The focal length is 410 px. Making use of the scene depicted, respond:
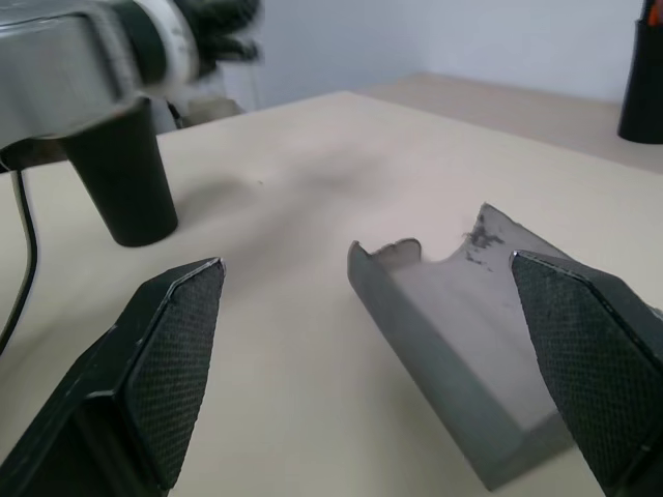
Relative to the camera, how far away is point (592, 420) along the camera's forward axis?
0.070m

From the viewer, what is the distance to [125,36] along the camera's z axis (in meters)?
0.211

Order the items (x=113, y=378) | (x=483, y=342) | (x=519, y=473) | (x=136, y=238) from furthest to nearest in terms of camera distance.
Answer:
(x=136, y=238)
(x=483, y=342)
(x=519, y=473)
(x=113, y=378)

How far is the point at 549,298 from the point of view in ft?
0.274

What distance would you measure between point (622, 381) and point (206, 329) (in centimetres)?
7.6

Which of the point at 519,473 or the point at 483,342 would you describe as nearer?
the point at 519,473

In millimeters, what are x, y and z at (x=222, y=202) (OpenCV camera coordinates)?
(-107, -47, 421)

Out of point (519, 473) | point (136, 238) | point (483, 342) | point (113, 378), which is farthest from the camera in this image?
point (136, 238)

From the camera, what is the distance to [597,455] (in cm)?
6.8

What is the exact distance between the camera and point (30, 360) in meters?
0.256

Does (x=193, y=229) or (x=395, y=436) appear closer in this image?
(x=395, y=436)

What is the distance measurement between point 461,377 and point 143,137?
0.303 metres

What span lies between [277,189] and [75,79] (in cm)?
25.1

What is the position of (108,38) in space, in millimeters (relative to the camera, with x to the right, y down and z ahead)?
(-105, -101, 194)

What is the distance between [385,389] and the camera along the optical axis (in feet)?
0.684

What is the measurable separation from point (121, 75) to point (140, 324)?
7.39 inches

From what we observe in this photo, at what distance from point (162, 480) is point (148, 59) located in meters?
0.231

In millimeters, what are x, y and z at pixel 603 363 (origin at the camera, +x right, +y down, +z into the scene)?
(46, 19, 67)

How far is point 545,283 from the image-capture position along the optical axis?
0.085 meters

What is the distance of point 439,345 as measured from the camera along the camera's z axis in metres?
0.176

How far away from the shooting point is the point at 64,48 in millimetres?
179

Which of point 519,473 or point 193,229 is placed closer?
point 519,473

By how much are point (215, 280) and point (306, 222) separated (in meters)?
0.271
